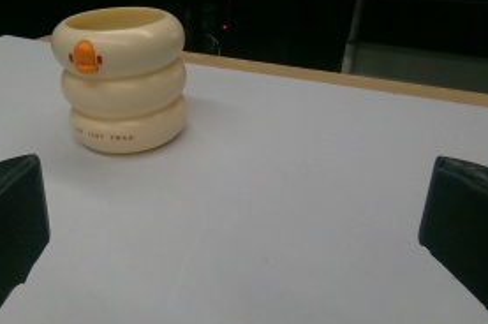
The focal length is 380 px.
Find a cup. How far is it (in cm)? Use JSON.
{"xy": [118, 44], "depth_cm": 26.1}
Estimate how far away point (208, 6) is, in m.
1.95
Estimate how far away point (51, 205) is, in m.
0.26
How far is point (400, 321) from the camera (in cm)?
18.0
